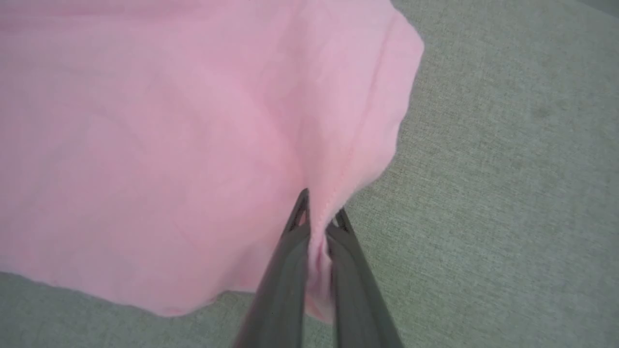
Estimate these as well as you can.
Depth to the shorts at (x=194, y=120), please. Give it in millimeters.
Maybe 130 mm.

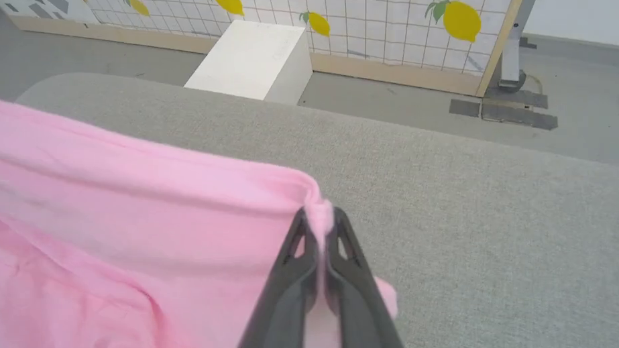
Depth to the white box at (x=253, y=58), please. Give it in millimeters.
Maybe 836 mm.

